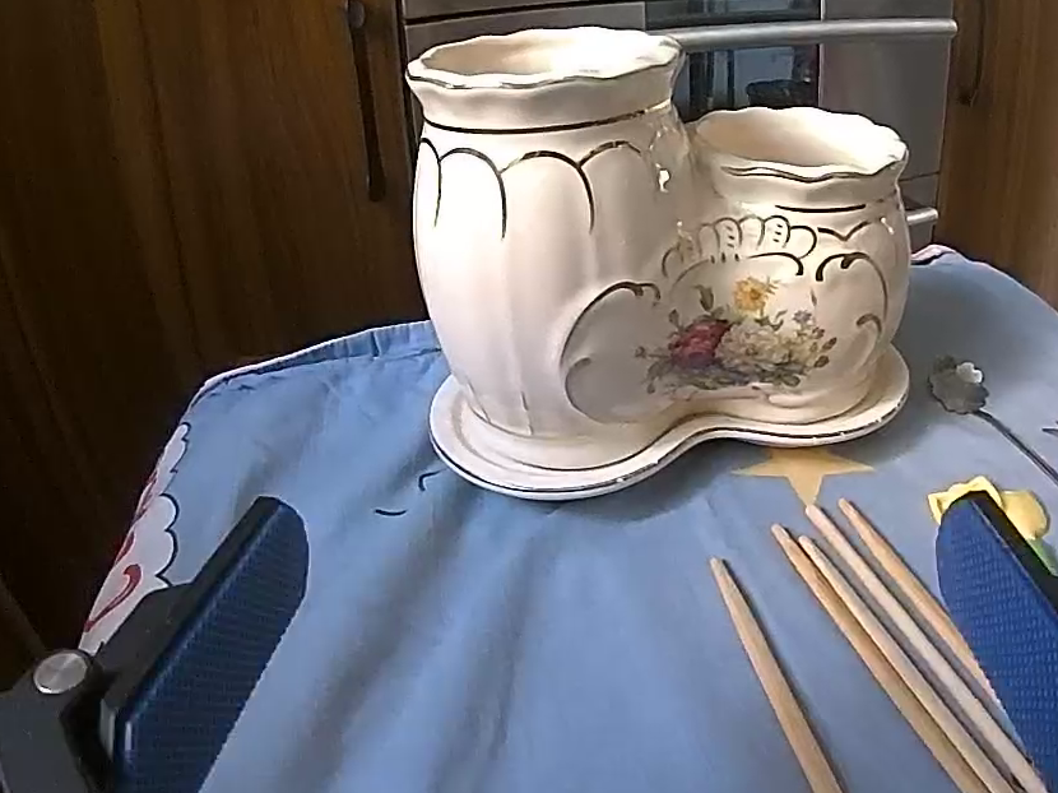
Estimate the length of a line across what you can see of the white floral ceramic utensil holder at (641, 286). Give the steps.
Actual size: about 16.1 cm
Edge pixels: (420, 268), (908, 249)
Size in the image = sqrt((908 - 420)^2 + (268 - 249)^2) = 488 px
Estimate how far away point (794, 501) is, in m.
0.27
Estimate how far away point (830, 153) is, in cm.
28.4
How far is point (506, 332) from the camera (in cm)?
22.9
